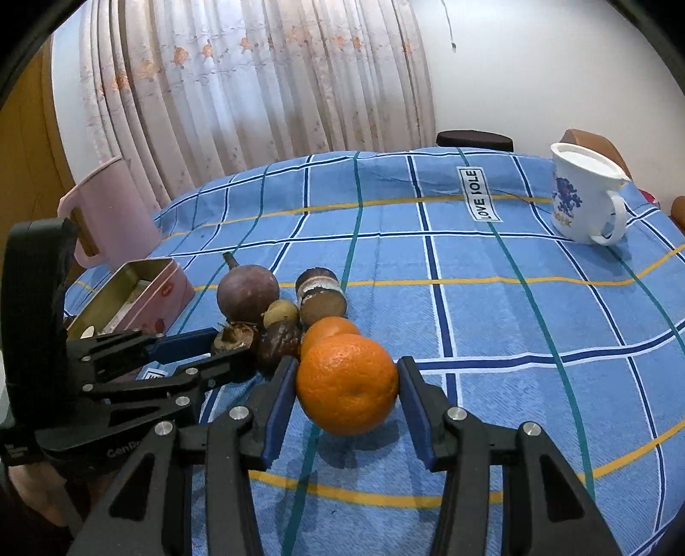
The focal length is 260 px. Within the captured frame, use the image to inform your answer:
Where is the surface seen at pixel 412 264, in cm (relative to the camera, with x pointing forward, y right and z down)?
(22.4, 5.8, -2.6)

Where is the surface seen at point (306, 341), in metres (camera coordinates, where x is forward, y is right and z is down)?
(0.147, -0.022, 0.027)

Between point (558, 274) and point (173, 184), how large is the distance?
1.223 meters

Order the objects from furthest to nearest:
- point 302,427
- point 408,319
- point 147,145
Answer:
point 147,145
point 408,319
point 302,427

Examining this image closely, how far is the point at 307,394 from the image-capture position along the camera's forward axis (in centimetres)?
10.3

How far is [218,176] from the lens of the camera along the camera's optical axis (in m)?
0.972

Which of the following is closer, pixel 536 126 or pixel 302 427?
pixel 302 427

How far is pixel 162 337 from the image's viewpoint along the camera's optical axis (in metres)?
0.150

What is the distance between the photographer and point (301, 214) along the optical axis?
352 mm

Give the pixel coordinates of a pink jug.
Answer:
(111, 213)

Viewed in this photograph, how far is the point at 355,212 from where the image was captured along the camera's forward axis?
1.067 feet

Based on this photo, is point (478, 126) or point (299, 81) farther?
point (478, 126)

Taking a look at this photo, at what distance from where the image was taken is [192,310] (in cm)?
23.7

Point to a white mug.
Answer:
(584,200)

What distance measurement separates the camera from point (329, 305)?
0.177 meters

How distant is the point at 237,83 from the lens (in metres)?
0.851

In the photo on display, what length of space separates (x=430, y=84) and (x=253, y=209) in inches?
91.42

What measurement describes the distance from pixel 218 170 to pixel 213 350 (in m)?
1.087

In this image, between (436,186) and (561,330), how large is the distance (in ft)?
0.774
